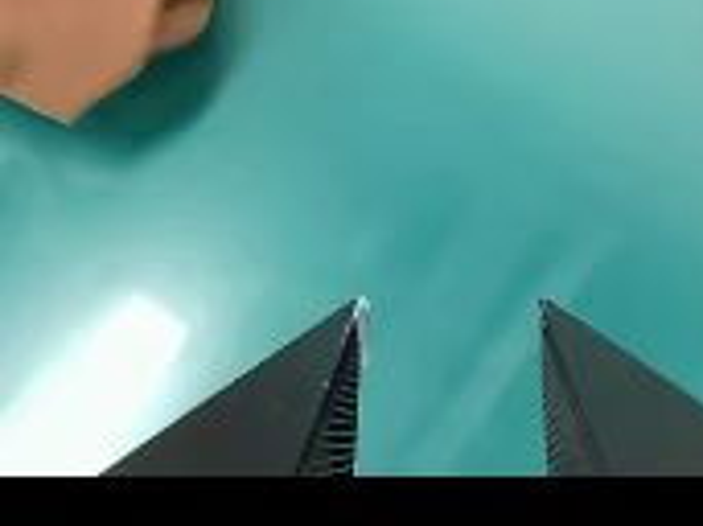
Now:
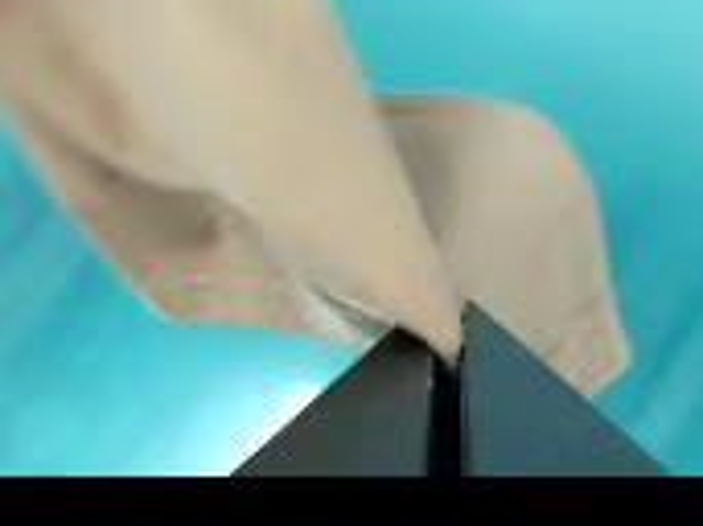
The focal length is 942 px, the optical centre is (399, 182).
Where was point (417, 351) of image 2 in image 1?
on the gripper
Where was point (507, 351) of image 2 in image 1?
on the gripper
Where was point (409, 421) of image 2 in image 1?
on the gripper
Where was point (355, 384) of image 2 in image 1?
on the gripper
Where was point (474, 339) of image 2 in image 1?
on the gripper
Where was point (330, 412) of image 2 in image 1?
on the gripper
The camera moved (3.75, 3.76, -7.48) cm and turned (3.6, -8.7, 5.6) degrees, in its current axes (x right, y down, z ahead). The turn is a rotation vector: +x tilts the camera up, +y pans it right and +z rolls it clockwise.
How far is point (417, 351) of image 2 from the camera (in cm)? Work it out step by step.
In image 1: it moves with the camera, so can't triangulate
Depth by eye ≈ 14.5 cm
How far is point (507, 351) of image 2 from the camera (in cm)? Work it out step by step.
In image 1: it moves with the camera, so can't triangulate
Depth by eye ≈ 14.0 cm
